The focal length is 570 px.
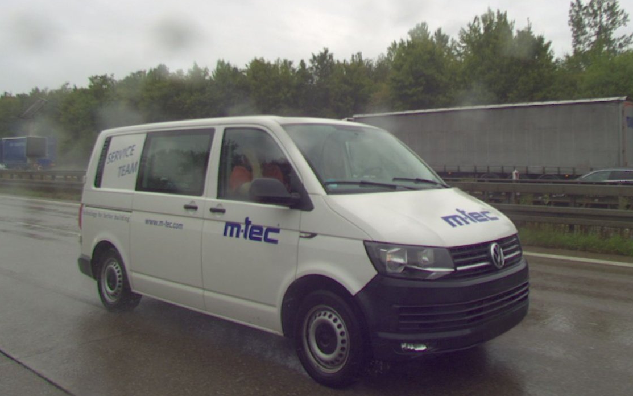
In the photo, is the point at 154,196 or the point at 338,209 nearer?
the point at 338,209

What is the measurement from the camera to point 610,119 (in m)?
21.1

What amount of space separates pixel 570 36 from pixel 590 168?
1245 inches

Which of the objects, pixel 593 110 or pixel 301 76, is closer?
pixel 593 110

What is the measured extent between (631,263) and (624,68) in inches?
1120

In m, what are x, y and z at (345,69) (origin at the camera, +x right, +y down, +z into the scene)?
(2.58, -11.11, 49.73)

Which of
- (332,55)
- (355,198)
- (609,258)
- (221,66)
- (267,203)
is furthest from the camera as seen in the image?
(221,66)

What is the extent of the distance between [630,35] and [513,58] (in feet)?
57.3

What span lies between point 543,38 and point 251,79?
31.2m

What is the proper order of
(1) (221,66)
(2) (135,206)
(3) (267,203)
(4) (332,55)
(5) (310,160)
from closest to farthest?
(3) (267,203), (2) (135,206), (5) (310,160), (4) (332,55), (1) (221,66)

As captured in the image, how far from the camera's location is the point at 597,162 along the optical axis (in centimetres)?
2150

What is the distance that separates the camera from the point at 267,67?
55.0m

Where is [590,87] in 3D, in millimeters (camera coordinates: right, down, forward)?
(16769, -6540, 33597)

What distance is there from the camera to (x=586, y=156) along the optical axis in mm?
21816

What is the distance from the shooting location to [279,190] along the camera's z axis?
192 inches

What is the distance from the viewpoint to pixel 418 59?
42.9 metres

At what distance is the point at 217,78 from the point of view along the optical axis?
62.0 metres

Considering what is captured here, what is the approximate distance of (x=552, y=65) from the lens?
36.6 m

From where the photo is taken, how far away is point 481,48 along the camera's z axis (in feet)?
130

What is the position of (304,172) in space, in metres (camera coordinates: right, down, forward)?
(-0.10, -0.21, 4.88)

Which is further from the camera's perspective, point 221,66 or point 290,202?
point 221,66

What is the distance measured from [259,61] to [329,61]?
471 inches

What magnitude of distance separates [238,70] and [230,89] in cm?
440
